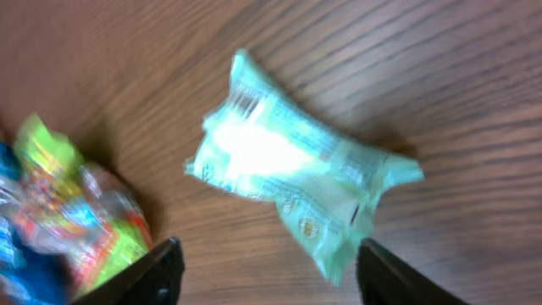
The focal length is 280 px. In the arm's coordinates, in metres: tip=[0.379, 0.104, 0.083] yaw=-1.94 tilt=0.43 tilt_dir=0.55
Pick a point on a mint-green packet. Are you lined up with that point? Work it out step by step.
Mint-green packet: at (273, 157)
Where the gripper would land: (303, 200)
Gap right in the image ≈ -0.017 m
Gap up in the image ≈ 0.021 m
Image right, in the arm's axes = (cos(yaw), sin(yaw)) = (cos(-1.94), sin(-1.94)) = (-0.361, -0.933)
Image up, in the arm's axes = (-sin(yaw), cos(yaw)) = (0.933, -0.361)
Move = gap right × image right + gap up × image up = -0.017 × (-0.361, -0.933) + 0.021 × (0.933, -0.361) = (0.026, 0.008) m
Target = tip + move = (0.379, 0.104) + (0.026, 0.008) = (0.405, 0.112) m
Distance to move = √(0.026² + 0.008²) = 0.027 m
Lined up (within 0.02 m)? 0.027 ≥ 0.02, so no
